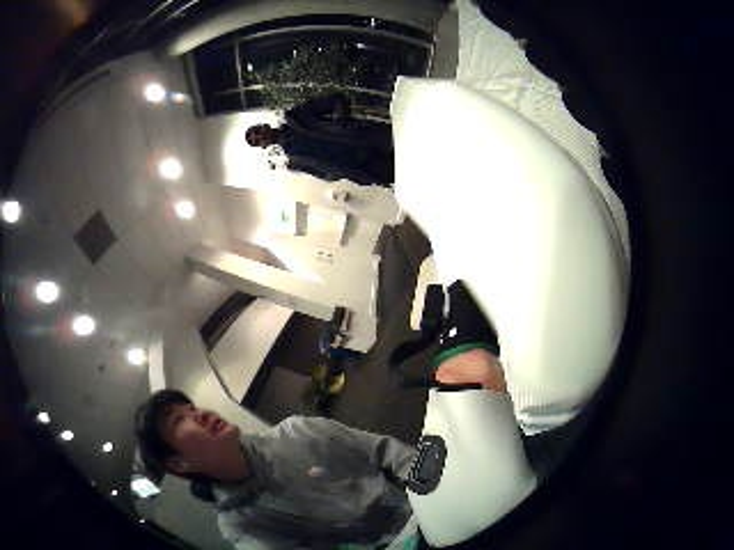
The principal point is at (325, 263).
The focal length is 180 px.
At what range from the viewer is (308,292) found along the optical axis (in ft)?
9.810
